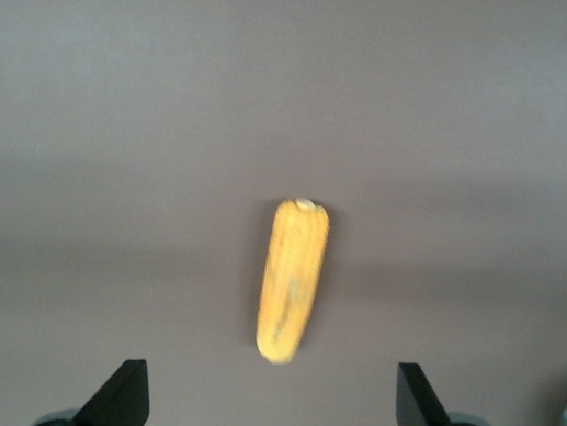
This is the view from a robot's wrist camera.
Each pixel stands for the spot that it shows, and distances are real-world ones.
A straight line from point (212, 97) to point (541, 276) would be 14 inches long.
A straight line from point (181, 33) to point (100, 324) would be 12 inches long.
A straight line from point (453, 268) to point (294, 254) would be 6 inches long.
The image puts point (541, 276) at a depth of 16 inches.
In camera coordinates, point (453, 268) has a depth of 16 inches.
